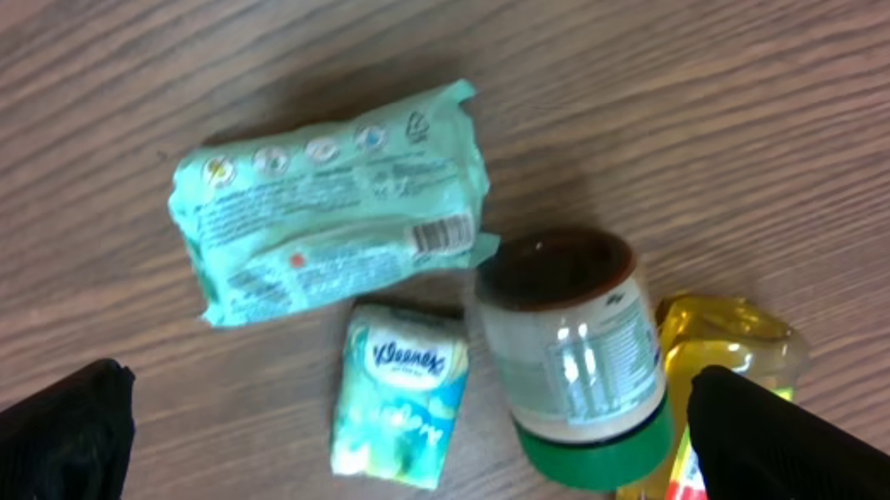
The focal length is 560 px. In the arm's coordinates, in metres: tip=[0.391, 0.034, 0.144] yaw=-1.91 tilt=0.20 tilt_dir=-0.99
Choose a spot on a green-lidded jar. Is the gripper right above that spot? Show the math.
Green-lidded jar: pixel (563, 305)
Where the gripper would land: (387, 191)
Gap right in the picture ≈ 0.060 m
Gap up in the picture ≈ -0.031 m
Picture right, in the arm's axes = (cos(yaw), sin(yaw)) = (cos(-1.91), sin(-1.91)) = (-0.333, -0.943)
Picture up, in the arm's axes = (-sin(yaw), cos(yaw)) = (0.943, -0.333)
Move = gap right × picture right + gap up × picture up = 0.060 × (-0.333, -0.943) + (-0.031) × (0.943, -0.333) = (-0.049, -0.046) m
Target = tip + move = (0.391, 0.034) + (-0.049, -0.046) = (0.342, -0.012) m
Length of the move = √((-0.049)² + (-0.046)²) = 0.067 m
Lined up (within 0.02 m)? 0.067 ≥ 0.02, so no
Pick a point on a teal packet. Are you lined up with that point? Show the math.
Teal packet: pixel (324, 209)
Where the gripper would land: (387, 191)
Gap right in the picture ≈ -0.024 m
Gap up in the picture ≈ -0.006 m
Picture right, in the arm's axes = (cos(yaw), sin(yaw)) = (cos(-1.91), sin(-1.91)) = (-0.333, -0.943)
Picture up, in the arm's axes = (-sin(yaw), cos(yaw)) = (0.943, -0.333)
Move = gap right × picture right + gap up × picture up = -0.024 × (-0.333, -0.943) + (-0.006) × (0.943, -0.333) = (0.002, 0.025) m
Target = tip + move = (0.391, 0.034) + (0.002, 0.025) = (0.393, 0.059) m
Length of the move = √(0.002² + 0.025²) = 0.025 m
Lined up (within 0.02 m)? 0.025 ≥ 0.02, so no
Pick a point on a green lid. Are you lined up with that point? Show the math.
Green lid: pixel (598, 466)
Where the gripper would land: (387, 191)
Gap right in the picture ≈ 0.077 m
Gap up in the picture ≈ -0.098 m
Picture right, in the arm's axes = (cos(yaw), sin(yaw)) = (cos(-1.91), sin(-1.91)) = (-0.333, -0.943)
Picture up, in the arm's axes = (-sin(yaw), cos(yaw)) = (0.943, -0.333)
Move = gap right × picture right + gap up × picture up = 0.077 × (-0.333, -0.943) + (-0.098) × (0.943, -0.333) = (-0.118, -0.040) m
Target = tip + move = (0.391, 0.034) + (-0.118, -0.040) = (0.273, -0.006) m
Length of the move = √((-0.118)² + (-0.040)²) = 0.125 m
Lined up (within 0.02 m)? 0.125 ≥ 0.02, so no
